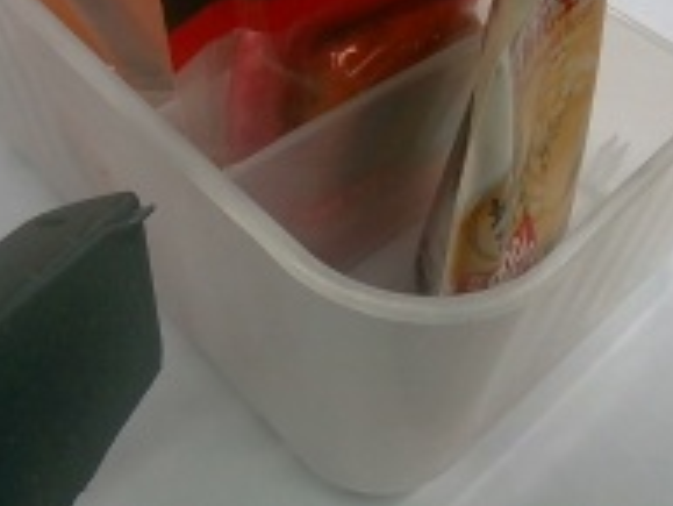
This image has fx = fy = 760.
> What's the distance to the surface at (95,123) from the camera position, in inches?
5 inches.
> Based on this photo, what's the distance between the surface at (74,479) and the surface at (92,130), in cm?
7 centimetres.
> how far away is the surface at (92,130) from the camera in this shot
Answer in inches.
5 inches.
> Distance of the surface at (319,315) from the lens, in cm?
10 centimetres.
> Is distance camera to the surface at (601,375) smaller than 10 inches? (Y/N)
Y.
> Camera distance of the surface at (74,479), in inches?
3 inches.
